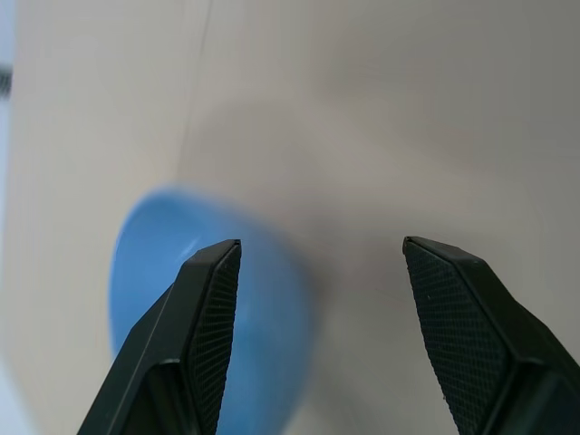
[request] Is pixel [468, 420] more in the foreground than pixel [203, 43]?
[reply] yes
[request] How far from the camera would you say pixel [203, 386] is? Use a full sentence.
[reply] The camera is separated from pixel [203, 386] by 0.065 meters.
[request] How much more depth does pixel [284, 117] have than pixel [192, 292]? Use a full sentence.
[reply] Relative to the camera, pixel [284, 117] is deeper than pixel [192, 292] by 0.126 meters.
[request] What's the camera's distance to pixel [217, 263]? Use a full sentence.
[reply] Along the camera's viewing axis, pixel [217, 263] is 0.078 meters out.
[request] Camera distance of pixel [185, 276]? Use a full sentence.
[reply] The depth at pixel [185, 276] is 0.073 meters.
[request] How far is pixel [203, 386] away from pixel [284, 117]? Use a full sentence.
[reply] The segment joining pixel [203, 386] and pixel [284, 117] has a length of 0.156 meters.
